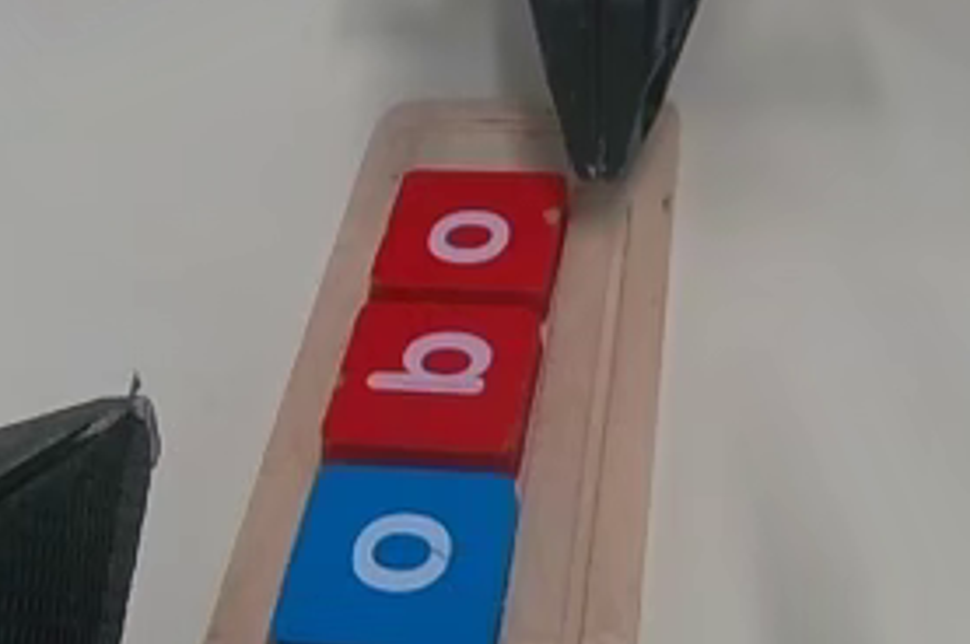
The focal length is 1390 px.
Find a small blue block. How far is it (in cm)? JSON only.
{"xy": [393, 582], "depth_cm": 18.9}
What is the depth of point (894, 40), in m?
0.283
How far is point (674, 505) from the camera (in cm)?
20.7
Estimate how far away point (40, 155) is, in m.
0.286
